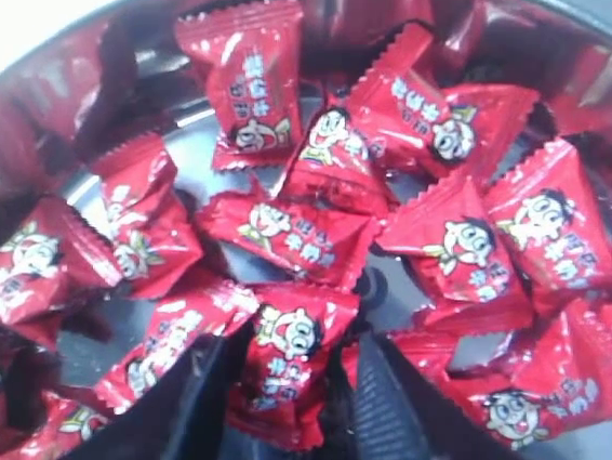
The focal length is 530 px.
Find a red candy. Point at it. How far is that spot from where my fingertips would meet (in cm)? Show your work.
Where the fingertips would meet: pixel (294, 371), depth ≈ 12.0 cm
Red candy: pixel (278, 398), depth ≈ 12.4 cm
Ahead = object depth − fingertip depth = 12.4 − 12.0 = 0.4 cm
Right of the fingertips ≈ -0.4 cm
Down from the fingertips ≈ 0.7 cm
Total distance = √(ahead² + right² + down²) = √(0.4² + (-0.4)² + 0.7²) = 0.9 cm
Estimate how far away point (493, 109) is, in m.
0.13
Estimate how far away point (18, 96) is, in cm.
12.4
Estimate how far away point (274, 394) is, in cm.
12.4
